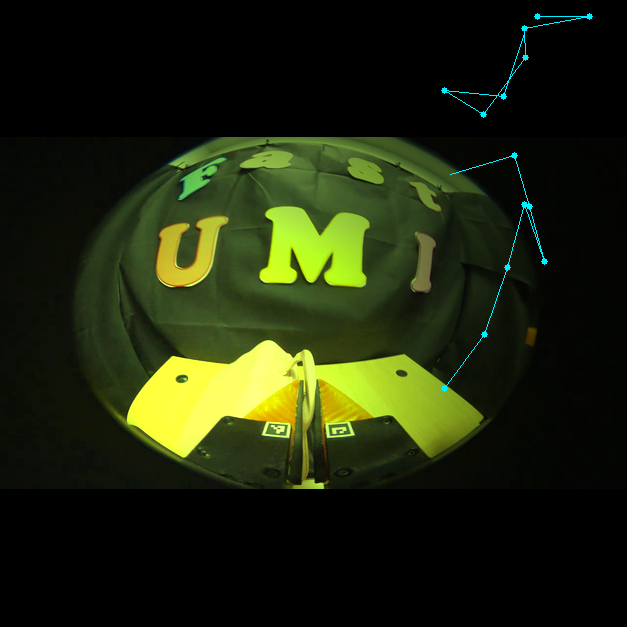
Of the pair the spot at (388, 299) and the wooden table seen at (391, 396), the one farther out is the spot at (388, 299).
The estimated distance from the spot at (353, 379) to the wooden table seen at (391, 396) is 0.16 m.
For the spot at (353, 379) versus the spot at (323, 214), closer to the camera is the spot at (323, 214).
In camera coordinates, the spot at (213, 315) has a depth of 0.44 m.
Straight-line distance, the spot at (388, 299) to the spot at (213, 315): 0.62 m.
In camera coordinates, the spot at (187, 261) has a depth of 0.37 m.
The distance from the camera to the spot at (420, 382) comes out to 0.44 m.
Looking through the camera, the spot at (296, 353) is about 0.54 m away.
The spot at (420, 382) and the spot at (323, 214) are 0.77 m apart.
